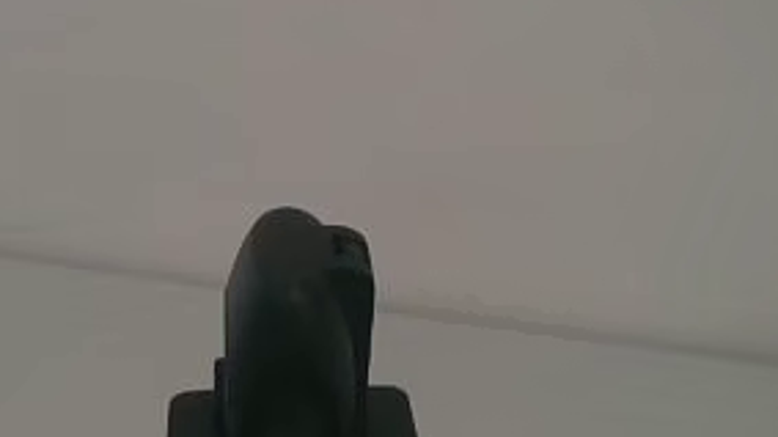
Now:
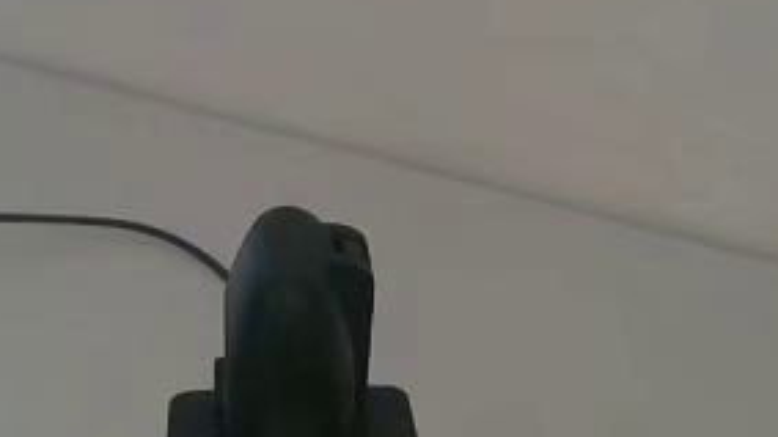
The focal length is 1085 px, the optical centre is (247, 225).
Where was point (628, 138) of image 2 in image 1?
[186, 194]
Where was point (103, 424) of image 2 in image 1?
out of view
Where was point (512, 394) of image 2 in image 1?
out of view
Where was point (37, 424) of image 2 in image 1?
out of view
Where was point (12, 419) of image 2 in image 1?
out of view
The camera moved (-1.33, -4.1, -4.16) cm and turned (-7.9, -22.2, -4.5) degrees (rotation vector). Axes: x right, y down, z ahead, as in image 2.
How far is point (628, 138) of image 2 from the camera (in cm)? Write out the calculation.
Match in image 1: (186, 194)
Lens distortion: small
Without the rotation = (186, 194) rotated by (7.9, 22.2, 4.5) degrees = (632, 47)
Parallax in y = 47 - 138 = -91 px
Pixels from centre = 47 - 225 = -178 px
Depth = (focal length × move down - pixels from centre × move ahead) / parallax = (1085 × (-4.1) - (-178) × (-4.16)) / (-91) = (-4448.5 - 740.48) / (-91) = -5188.98 / (-91) = 57.0 cm
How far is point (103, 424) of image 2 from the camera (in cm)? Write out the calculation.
Match in image 1: out of view, so can't triangulate
Estimated depth ≈ 49.9 cm
